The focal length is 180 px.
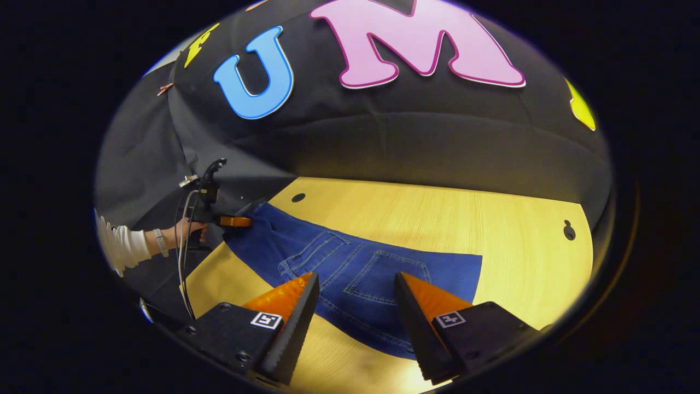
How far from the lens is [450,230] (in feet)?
1.012

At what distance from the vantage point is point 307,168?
605 mm

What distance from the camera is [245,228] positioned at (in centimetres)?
47.9

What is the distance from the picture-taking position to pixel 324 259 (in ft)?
1.075

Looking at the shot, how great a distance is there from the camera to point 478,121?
0.768ft

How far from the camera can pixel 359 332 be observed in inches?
7.19

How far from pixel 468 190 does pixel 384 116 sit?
0.305 meters

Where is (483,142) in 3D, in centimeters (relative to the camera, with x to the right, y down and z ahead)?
(27.0, -13.8, 26.3)

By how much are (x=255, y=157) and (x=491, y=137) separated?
2.633ft

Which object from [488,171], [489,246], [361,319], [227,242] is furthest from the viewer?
[227,242]

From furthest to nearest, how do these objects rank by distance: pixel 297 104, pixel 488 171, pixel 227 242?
pixel 227 242 → pixel 297 104 → pixel 488 171

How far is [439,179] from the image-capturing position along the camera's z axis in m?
0.410

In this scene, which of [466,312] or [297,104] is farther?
[297,104]

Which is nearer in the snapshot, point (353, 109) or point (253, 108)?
point (353, 109)

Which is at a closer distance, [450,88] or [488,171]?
[450,88]

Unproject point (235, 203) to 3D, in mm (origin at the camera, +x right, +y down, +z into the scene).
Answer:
(-571, 14, 729)

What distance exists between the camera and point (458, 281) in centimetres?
21.0

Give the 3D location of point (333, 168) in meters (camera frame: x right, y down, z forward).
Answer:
(-0.055, -0.121, 0.551)

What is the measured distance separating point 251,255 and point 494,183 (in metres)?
0.654

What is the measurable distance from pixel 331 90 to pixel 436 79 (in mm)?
222

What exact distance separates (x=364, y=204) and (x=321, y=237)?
0.500 feet

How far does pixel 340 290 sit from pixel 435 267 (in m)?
0.164

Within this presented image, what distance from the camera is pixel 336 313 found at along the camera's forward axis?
0.718ft
